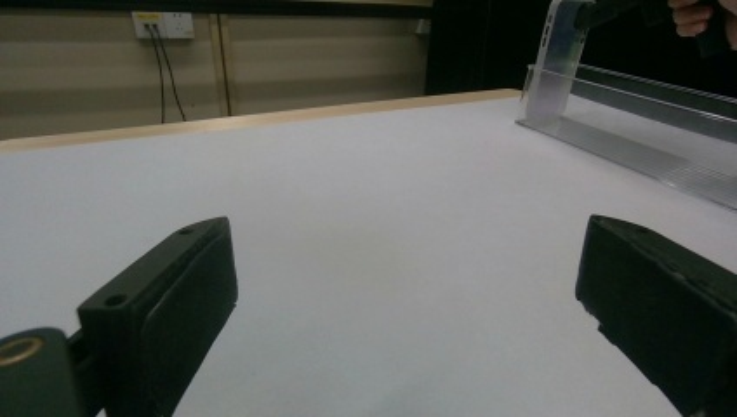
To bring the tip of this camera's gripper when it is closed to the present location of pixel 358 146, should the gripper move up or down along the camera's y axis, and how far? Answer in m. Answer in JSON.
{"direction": "up", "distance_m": 0.072}

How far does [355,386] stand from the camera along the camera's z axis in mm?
169

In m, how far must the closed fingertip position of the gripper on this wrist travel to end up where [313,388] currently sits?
0.095

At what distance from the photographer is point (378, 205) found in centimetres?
29.8

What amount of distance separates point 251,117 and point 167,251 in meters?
0.456

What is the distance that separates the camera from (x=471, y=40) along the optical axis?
4.548 feet

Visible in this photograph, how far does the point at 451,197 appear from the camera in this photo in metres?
0.317

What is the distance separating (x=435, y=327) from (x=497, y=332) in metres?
0.033

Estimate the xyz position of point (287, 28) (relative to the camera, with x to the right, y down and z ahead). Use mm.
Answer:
(-316, -699, 1456)

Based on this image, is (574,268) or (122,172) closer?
(574,268)

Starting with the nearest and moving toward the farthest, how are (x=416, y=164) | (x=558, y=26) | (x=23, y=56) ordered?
(x=416, y=164), (x=558, y=26), (x=23, y=56)

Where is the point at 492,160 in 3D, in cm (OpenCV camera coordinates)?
(12.7, -5.0, 38.9)

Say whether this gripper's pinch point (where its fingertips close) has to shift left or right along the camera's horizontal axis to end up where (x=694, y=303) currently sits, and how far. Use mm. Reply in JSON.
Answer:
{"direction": "right", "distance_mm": 46}

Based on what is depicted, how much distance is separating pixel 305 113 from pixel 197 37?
1027mm

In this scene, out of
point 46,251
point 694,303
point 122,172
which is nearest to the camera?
point 694,303

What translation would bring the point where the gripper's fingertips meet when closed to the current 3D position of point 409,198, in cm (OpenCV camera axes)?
(2.3, -1.6, 19.7)

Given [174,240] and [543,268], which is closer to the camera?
[174,240]

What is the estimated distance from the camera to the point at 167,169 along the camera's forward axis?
319mm

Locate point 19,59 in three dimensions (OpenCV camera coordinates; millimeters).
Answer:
(-985, -420, 1059)

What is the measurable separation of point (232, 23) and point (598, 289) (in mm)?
1524

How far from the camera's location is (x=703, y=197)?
0.350 meters

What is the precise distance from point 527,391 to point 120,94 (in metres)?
1.458

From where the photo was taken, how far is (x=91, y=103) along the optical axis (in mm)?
1198

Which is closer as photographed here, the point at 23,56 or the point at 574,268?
the point at 574,268

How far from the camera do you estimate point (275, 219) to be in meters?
0.270

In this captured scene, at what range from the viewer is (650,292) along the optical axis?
7.2 cm

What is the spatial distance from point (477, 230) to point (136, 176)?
0.273 meters
